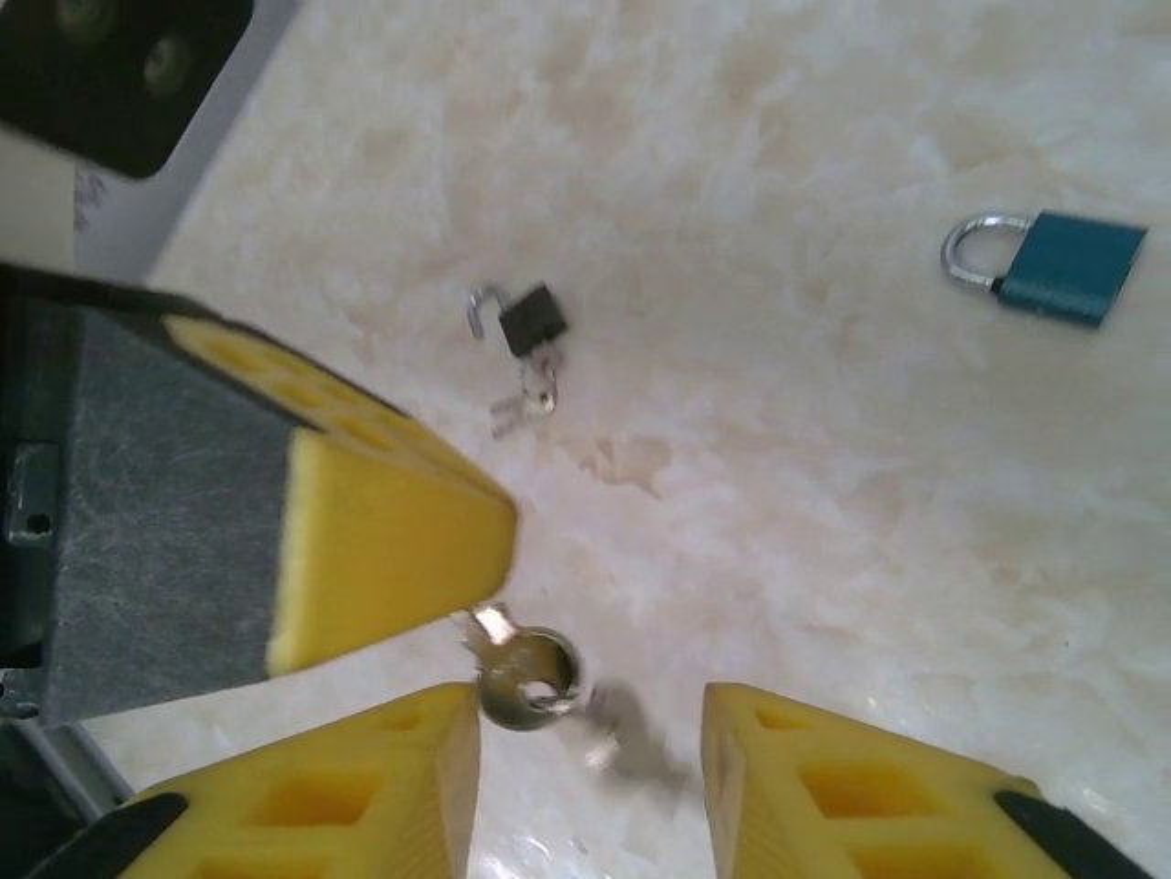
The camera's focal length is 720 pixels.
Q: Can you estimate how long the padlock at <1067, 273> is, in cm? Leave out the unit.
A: 6.5
